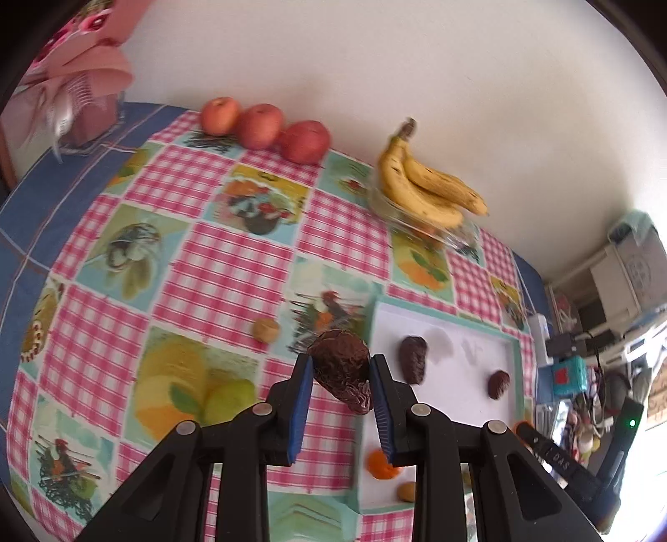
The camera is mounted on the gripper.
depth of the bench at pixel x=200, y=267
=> about 0.239 m
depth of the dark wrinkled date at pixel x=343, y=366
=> about 0.124 m
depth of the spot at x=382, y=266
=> about 0.327 m
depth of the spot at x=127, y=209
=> about 0.222 m
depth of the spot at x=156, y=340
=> about 0.193 m
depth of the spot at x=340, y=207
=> about 0.351 m
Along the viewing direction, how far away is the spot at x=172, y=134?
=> about 0.292 m
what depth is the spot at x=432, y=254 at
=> about 0.388 m
